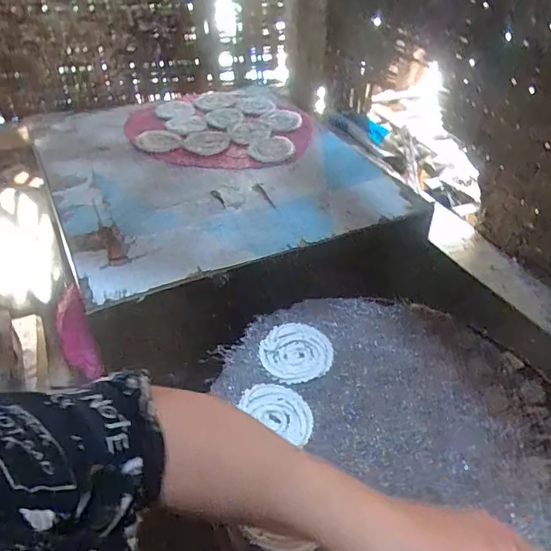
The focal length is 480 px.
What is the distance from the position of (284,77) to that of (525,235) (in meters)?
0.858

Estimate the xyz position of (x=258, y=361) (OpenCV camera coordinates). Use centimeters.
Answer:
(-1.9, 9.6, 53.8)

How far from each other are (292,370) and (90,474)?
288mm

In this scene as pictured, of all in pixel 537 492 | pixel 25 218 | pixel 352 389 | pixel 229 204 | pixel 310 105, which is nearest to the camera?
pixel 537 492

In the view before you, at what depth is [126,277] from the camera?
586 mm

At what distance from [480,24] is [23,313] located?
1237 millimetres

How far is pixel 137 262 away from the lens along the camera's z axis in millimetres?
617

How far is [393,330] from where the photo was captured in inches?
22.86

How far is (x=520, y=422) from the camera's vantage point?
0.489 metres

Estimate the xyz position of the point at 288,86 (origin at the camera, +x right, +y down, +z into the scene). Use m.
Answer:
(0.037, -0.534, 1.351)

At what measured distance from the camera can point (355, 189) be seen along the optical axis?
772mm

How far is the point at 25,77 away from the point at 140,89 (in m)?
0.268

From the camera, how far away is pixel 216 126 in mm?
928

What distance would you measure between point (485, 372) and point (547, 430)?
82 millimetres

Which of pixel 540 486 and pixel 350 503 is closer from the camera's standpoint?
pixel 350 503

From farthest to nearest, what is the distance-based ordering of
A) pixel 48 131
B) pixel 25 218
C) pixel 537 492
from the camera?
1. pixel 25 218
2. pixel 48 131
3. pixel 537 492

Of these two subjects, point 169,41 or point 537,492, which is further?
point 169,41

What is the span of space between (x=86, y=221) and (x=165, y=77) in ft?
2.342

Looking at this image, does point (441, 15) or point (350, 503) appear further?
point (441, 15)

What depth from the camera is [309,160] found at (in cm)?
83.9

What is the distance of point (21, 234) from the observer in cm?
117.8

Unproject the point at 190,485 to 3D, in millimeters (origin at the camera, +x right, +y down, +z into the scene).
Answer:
(-53, 131, 299)

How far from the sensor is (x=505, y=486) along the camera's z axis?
436mm
